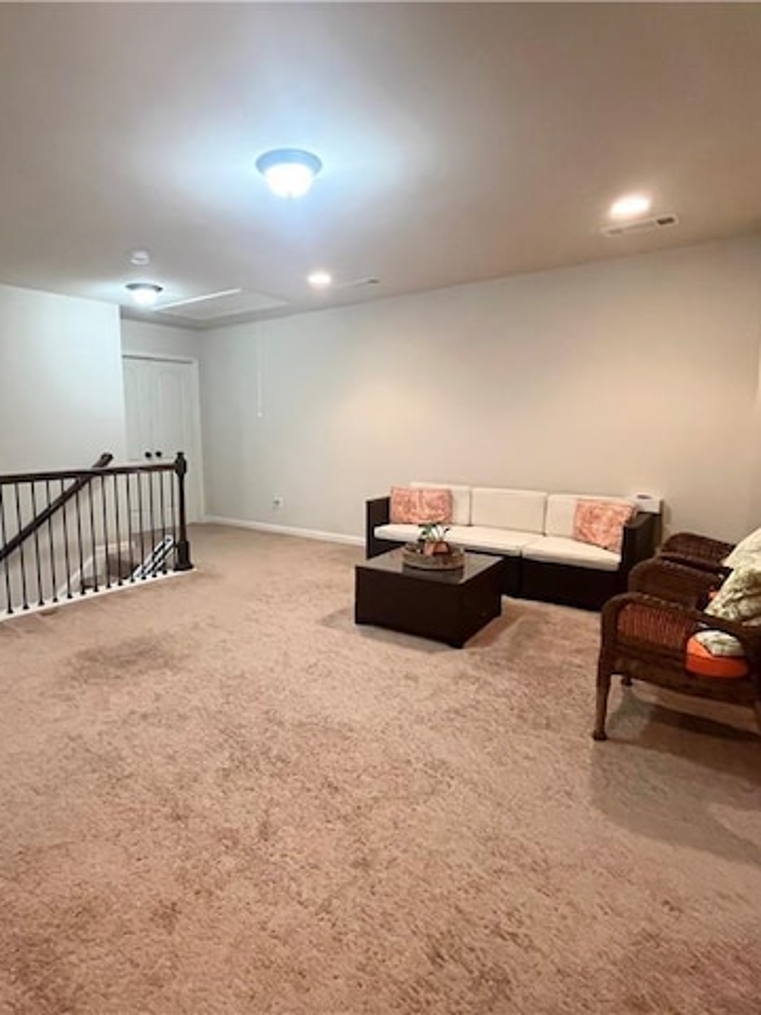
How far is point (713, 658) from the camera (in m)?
2.18
